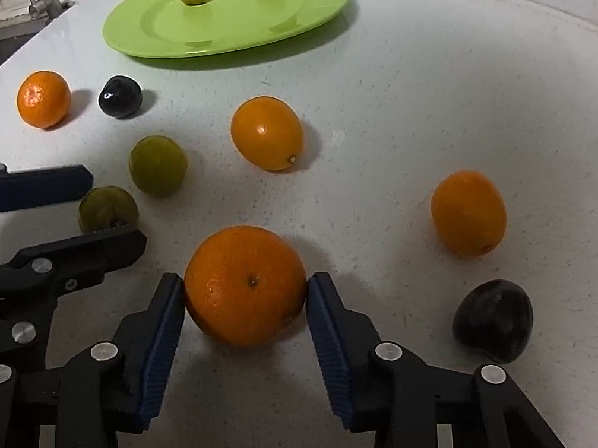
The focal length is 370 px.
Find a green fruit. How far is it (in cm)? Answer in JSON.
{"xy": [155, 162], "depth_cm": 16.3}
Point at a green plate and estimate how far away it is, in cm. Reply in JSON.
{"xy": [241, 15], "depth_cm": 28.9}
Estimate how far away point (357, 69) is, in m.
0.224
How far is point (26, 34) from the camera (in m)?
0.434
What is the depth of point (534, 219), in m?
0.135
